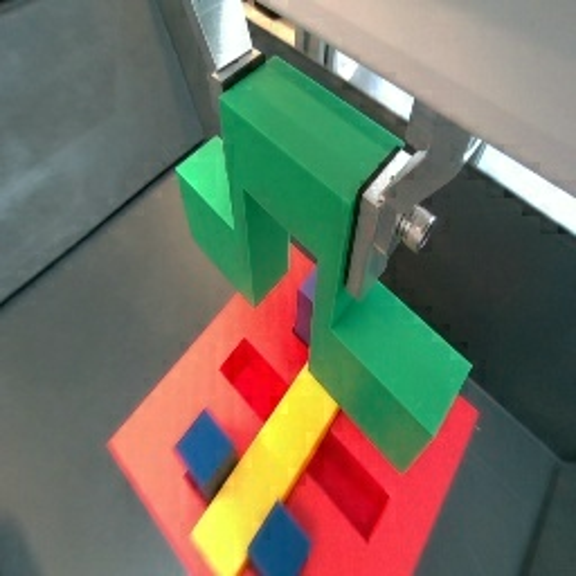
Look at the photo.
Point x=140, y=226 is 0mm above the table.
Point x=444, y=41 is 321mm above the table.
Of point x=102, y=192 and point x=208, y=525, point x=208, y=525 is higher.
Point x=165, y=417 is 54mm above the table.
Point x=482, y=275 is 101mm above the table.
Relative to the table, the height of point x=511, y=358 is 52mm.
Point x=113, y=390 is 0mm above the table.
